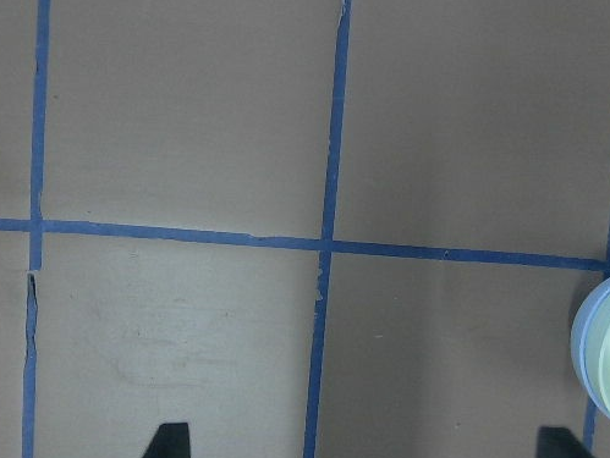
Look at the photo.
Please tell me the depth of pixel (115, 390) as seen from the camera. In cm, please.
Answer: 47.9cm.
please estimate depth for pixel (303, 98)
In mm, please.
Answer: 469mm.
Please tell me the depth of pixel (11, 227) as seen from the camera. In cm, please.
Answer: 47.0cm.
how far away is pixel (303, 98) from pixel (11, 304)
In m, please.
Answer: 0.300m.
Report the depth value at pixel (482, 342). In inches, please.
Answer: 19.0in.
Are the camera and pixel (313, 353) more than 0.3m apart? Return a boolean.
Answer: True
